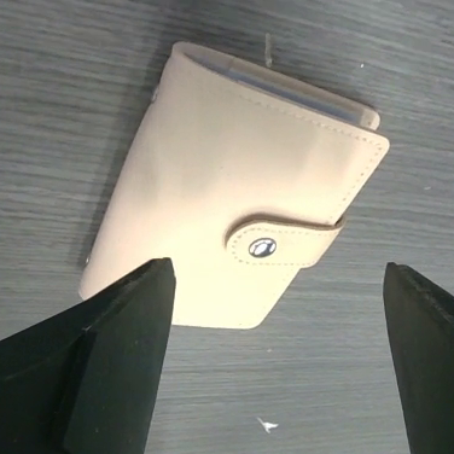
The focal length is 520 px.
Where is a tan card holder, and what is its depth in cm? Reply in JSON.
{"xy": [255, 155], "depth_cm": 16.5}
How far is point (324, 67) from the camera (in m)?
0.170
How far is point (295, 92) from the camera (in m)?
0.162
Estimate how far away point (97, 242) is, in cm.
18.7
